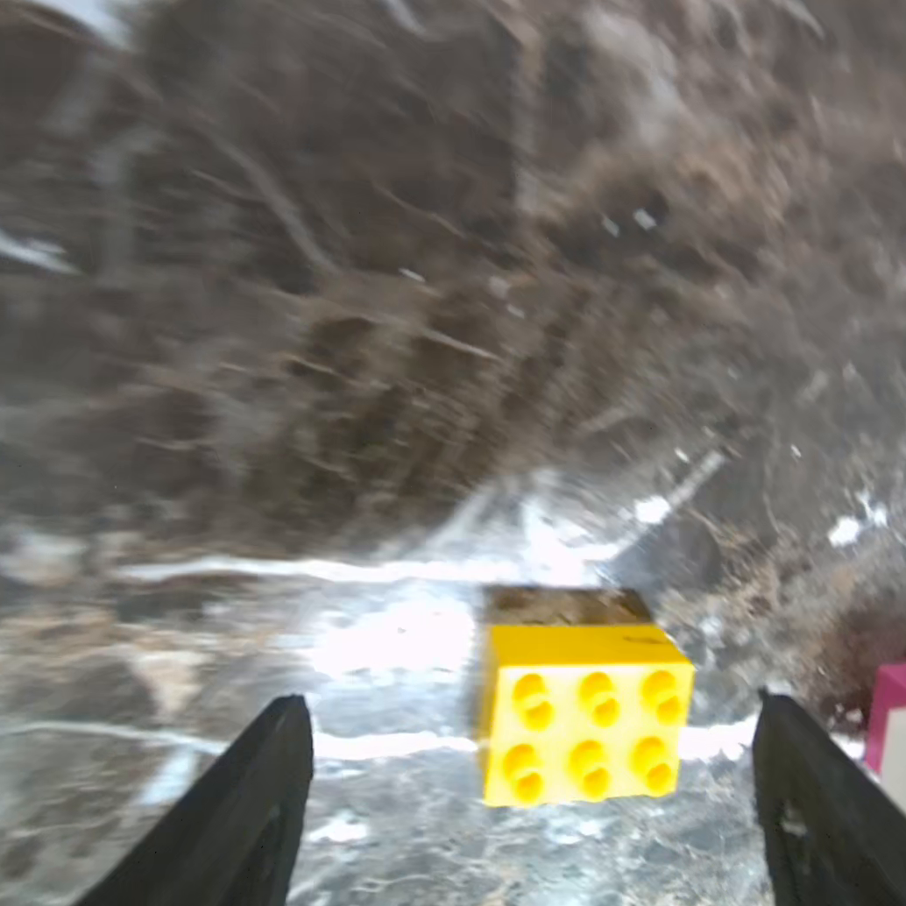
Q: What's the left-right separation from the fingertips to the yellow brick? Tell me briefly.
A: Best guess: 13 mm right.
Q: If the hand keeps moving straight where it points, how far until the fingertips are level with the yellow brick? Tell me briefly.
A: Roughly 27 mm ahead of the tips.
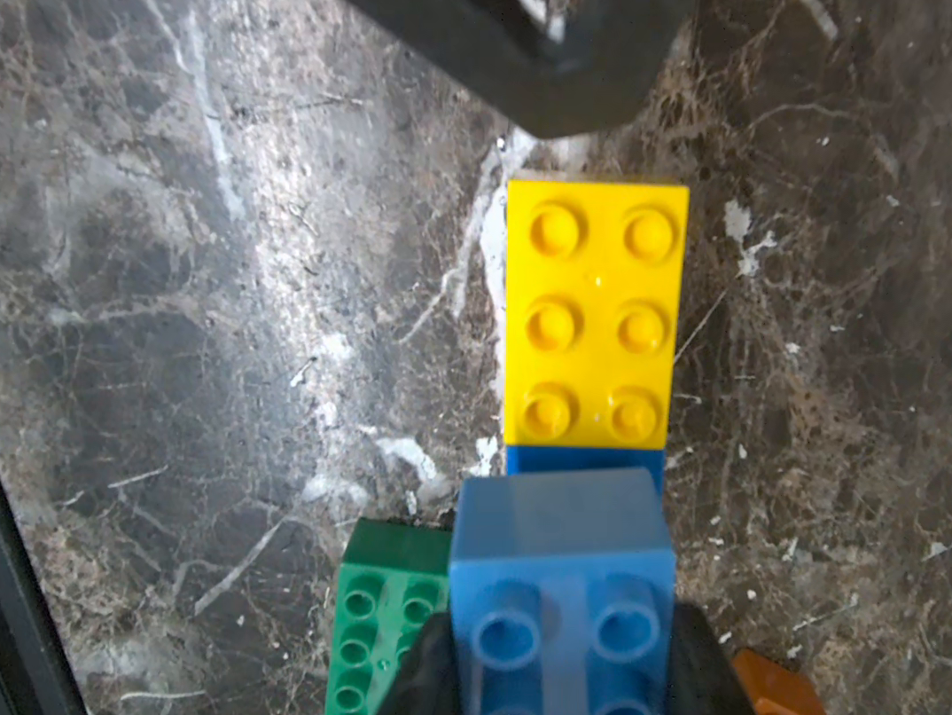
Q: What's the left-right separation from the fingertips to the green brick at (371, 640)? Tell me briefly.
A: Best guess: 56 mm left.
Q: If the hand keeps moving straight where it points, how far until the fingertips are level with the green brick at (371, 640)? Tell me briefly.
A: Roughly 51 mm ahead of the tips.
